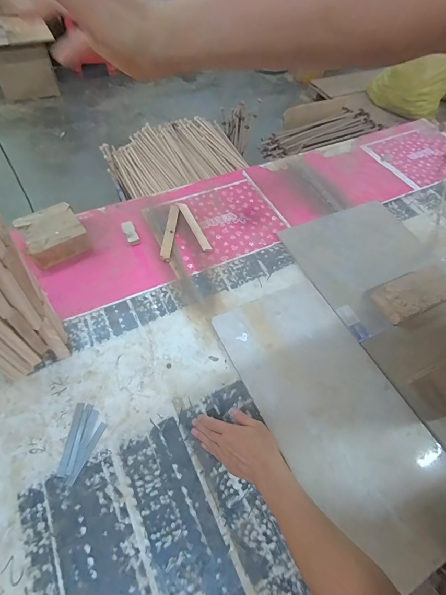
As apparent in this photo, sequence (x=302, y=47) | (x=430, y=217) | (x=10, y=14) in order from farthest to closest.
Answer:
(x=10, y=14), (x=430, y=217), (x=302, y=47)

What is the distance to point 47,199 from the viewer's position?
75.36 inches

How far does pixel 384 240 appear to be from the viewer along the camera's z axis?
0.944 metres

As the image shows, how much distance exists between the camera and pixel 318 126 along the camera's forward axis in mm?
1535

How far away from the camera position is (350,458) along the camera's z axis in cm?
60.8

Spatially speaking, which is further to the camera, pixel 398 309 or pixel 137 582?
pixel 398 309

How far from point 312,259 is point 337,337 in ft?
0.834

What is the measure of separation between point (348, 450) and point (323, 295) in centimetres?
37.8

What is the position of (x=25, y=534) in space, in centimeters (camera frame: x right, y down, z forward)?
(-33.5, 40.0, 52.4)

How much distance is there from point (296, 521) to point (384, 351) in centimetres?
45.8

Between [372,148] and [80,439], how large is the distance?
54.46 inches

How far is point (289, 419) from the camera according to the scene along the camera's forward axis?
0.639m

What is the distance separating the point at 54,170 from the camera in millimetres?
2084

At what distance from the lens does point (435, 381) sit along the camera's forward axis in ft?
2.034

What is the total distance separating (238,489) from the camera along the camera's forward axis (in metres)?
0.581

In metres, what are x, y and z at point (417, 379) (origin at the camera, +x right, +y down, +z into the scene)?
(0.419, 0.178, 0.668)

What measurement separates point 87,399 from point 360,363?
61.3cm

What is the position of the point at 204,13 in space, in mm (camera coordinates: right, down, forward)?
(-14, -217, 237)

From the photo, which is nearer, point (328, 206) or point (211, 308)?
point (211, 308)

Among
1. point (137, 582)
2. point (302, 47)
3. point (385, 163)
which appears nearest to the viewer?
point (302, 47)

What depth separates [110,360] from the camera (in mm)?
702

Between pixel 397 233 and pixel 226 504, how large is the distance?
34.84 inches
